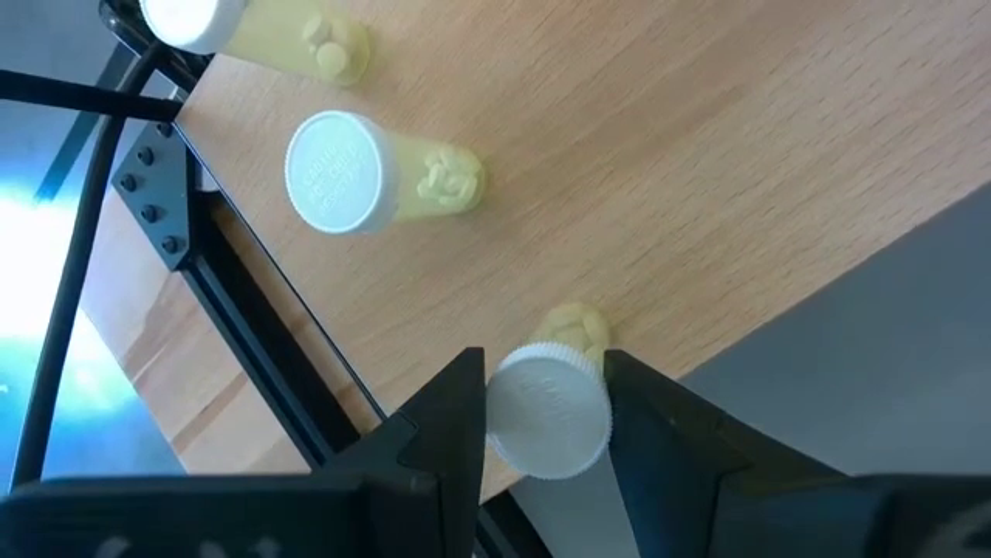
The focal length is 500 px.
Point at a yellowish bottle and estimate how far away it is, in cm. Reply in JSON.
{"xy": [373, 177], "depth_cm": 10.4}
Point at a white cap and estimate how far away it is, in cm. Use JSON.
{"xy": [548, 409], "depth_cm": 10.0}
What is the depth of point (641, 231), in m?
0.146
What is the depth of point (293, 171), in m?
0.110
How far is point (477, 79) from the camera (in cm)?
15.4
